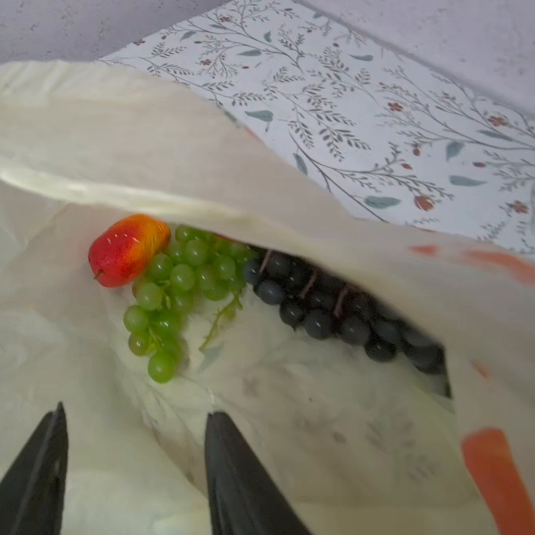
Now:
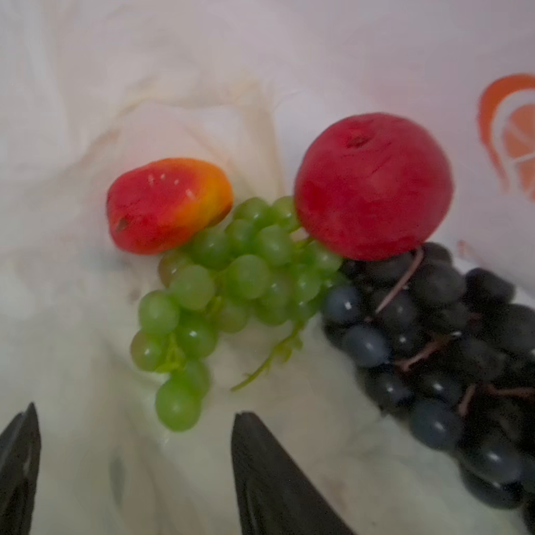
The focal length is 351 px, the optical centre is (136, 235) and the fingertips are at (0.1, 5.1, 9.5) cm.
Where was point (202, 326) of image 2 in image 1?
[170, 316]
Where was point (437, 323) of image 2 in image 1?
[307, 263]
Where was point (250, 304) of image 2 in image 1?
[190, 291]
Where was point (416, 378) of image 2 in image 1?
[307, 300]
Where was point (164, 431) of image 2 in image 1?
[156, 383]
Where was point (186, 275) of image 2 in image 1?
[143, 290]
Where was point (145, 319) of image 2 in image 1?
[128, 325]
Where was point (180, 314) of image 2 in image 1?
[148, 315]
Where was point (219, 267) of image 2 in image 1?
[166, 278]
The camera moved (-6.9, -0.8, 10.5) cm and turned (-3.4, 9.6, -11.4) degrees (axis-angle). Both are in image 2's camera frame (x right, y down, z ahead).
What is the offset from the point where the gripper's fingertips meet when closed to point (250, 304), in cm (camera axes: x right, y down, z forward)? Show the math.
Same point in image 1: (190, 291)
Lens distortion: small
With the camera's turn undone = (190, 291) rotated by (3.4, -9.6, 11.4) degrees = (121, 273)
Disparity in x = 121 - 250 = -129 px
Pixels from centre = 121 - 136 = -15 px
Depth = (focal length * move right - pixels from centre * move ahead) / disparity = (351 * (-6.9) - (-15) * 10.5) / (-129) = (-2421.9 - (-157.5)) / (-129) = -2264.4 / (-129) = 17.6 cm
Right of the camera ≈ 5.7 cm
Down from the camera ≈ 3.2 cm
Offset = (right, down, depth) - fingertips = (5.7, 3.2, 17.6) - (0.1, 5.1, 9.5) = (5.6, -1.9, 8.1) cm
Is that point where the fingertips would close? no
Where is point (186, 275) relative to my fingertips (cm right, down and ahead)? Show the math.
Same point in image 1: (143, 290)
Lens distortion: small
With the camera's turn undone = (143, 290) rotated by (3.4, -9.6, 11.4) degrees = (75, 264)
Disparity in x = 75 - 186 = -111 px
Pixels from centre = 75 - 136 = -61 px
Depth = (focal length * move right - pixels from centre * move ahead) / disparity = (351 * (-6.9) - (-61) * 10.5) / (-111) = (-2421.9 - (-640.5)) / (-111) = -1781.4 / (-111) = 16.0 cm
Right of the camera = (x - centre x) * depth / focal length = (186 - 136) * 16.0 / 351 = 2.3 cm
Down from the camera = (y - centre y) * depth / focal length = (275 - 235) * 16.0 / 351 = 1.8 cm
Offset = (right, down, depth) - fingertips = (2.3, 1.8, 16.0) - (0.1, 5.1, 9.5) = (2.2, -3.3, 6.5) cm
Is that point where the fingertips would close? no
